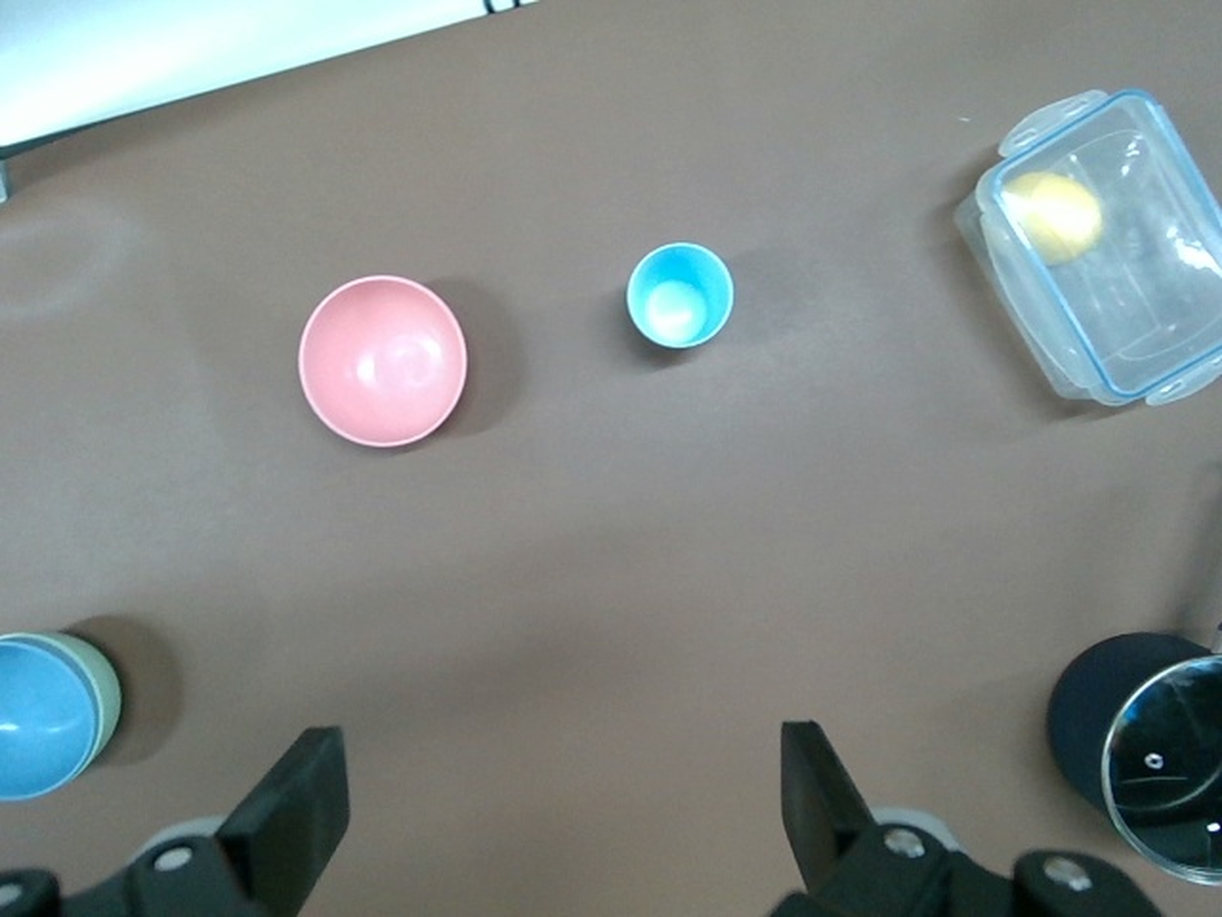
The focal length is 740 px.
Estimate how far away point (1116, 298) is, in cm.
59.2
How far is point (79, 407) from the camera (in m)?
0.655
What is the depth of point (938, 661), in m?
0.628
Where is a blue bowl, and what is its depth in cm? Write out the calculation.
Location: (48, 711)
Edges: (49, 652), (49, 791)
Size in pixels = 791 - 652 = 139 px
True size ≈ 11.2 cm
Depth = focal length * true size / size in pixels = 740 * 11.2 / 139 = 59.6 cm
